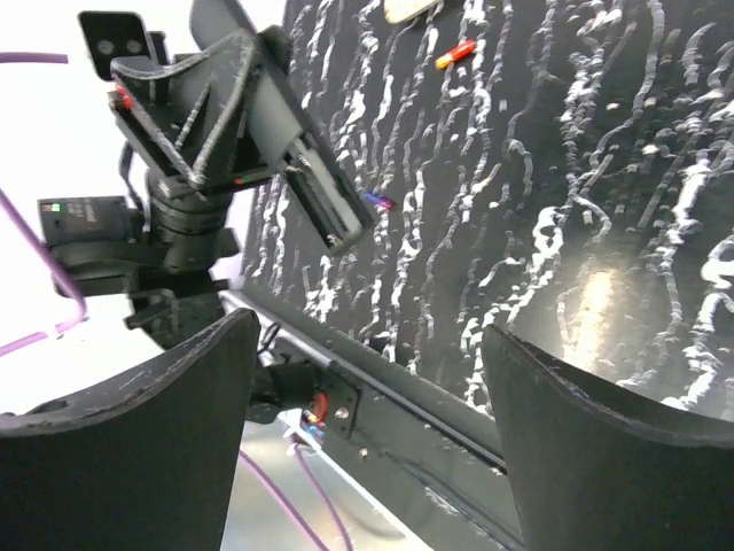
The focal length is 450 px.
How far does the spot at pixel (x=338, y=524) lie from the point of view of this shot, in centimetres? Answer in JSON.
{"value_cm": 56.9}
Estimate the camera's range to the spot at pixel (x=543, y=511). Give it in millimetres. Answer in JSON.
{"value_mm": 96}
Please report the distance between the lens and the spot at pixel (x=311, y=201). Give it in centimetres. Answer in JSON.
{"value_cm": 22.0}
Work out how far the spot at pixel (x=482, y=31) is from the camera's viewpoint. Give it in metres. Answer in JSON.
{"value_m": 0.449}
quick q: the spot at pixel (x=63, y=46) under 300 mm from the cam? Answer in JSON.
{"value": false}
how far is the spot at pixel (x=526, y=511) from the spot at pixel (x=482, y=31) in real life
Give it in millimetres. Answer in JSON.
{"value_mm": 465}
